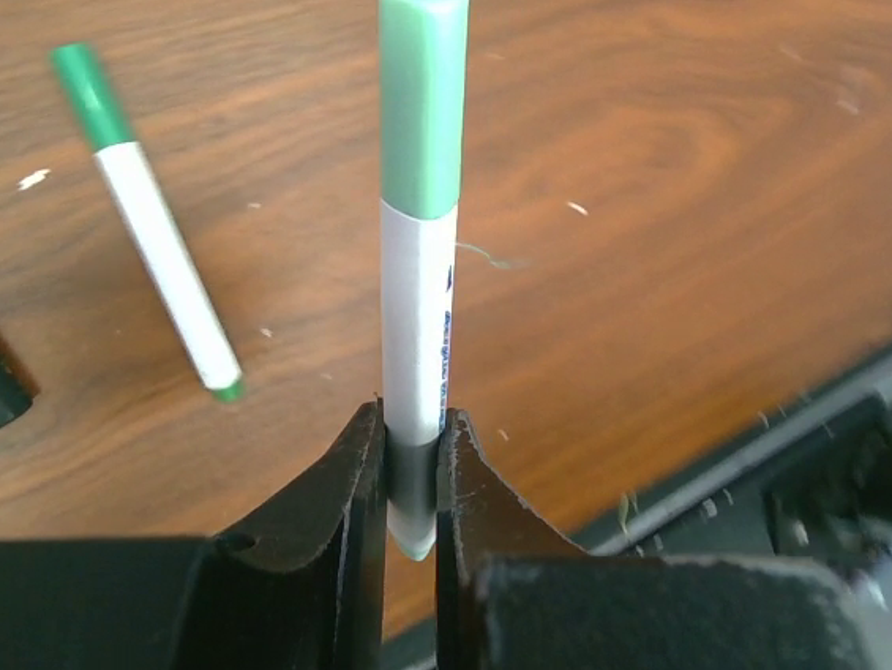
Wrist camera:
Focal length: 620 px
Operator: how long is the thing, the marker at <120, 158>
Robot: ~12.4cm.
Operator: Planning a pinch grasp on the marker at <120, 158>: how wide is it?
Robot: ~1.4cm.
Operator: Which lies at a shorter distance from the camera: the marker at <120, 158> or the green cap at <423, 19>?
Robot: The green cap.
